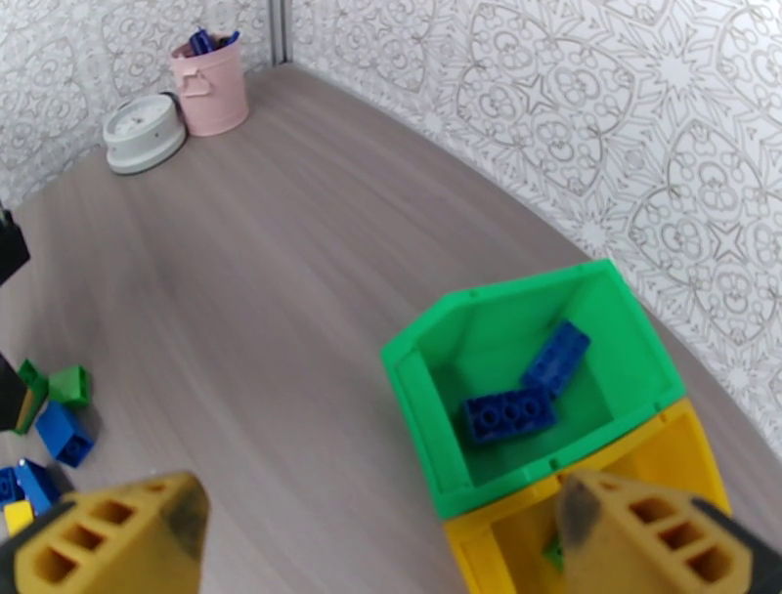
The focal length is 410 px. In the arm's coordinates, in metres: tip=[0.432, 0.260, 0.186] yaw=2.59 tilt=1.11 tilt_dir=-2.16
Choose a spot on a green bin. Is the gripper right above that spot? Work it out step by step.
Green bin: at (484, 337)
Where the gripper would land: (372, 537)
Error right in the image: about 0.077 m
Error up in the image: about 0.137 m
Image right, in the arm's axes = (cos(yaw), sin(yaw)) = (cos(2.59), sin(2.59)) = (-0.852, 0.524)
Image up, in the arm's axes = (-sin(yaw), cos(yaw)) = (-0.524, -0.852)
Move = error right * image right + error up * image up = 0.077 * (-0.852, 0.524) + 0.137 * (-0.524, -0.852) = (-0.137, -0.076) m
Goal = tip + move = (0.432, 0.260) + (-0.137, -0.076) = (0.295, 0.184) m
Length of the move = sqrt((-0.137)^2 + (-0.076)^2) = 0.157 m
Lined up (within 0.02 m)? 0.157 >= 0.02, so no
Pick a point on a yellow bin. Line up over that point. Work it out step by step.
Yellow bin: at (468, 552)
Where the gripper would land: (372, 537)
Error right in the image: about 0.053 m
Error up in the image: about -0.013 m
Image right, in the arm's axes = (cos(yaw), sin(yaw)) = (cos(2.59), sin(2.59)) = (-0.852, 0.524)
Image up, in the arm's axes = (-sin(yaw), cos(yaw)) = (-0.524, -0.852)
Move = error right * image right + error up * image up = 0.053 * (-0.852, 0.524) + (-0.013) * (-0.524, -0.852) = (-0.038, 0.039) m
Goal = tip + move = (0.432, 0.260) + (-0.038, 0.039) = (0.394, 0.299) m
Length of the move = sqrt((-0.038)^2 + 0.039^2) = 0.054 m
Lined up before moving (within 0.02 m)? 0.054 >= 0.02, so no
